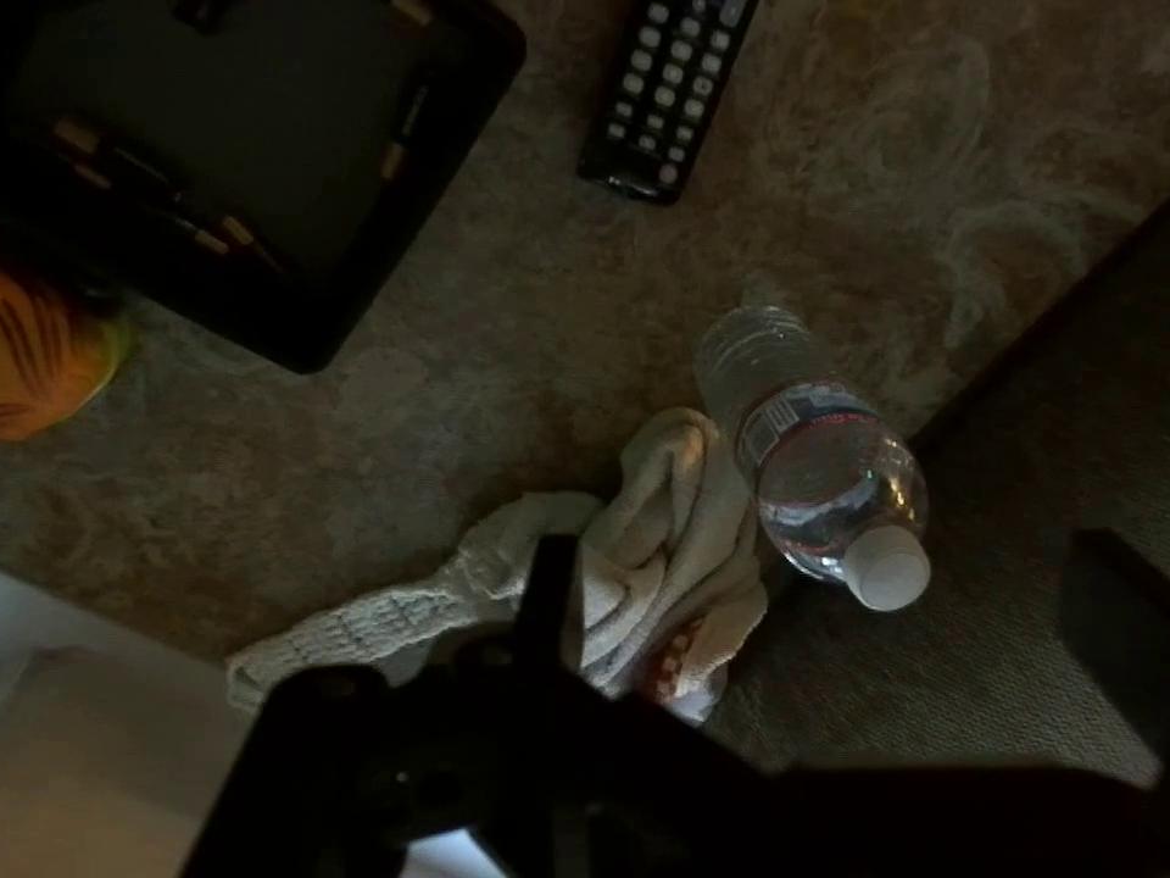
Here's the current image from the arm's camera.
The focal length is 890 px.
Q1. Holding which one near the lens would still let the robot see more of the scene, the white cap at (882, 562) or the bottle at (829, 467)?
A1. the white cap

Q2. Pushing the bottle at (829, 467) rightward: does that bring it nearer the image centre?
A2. no

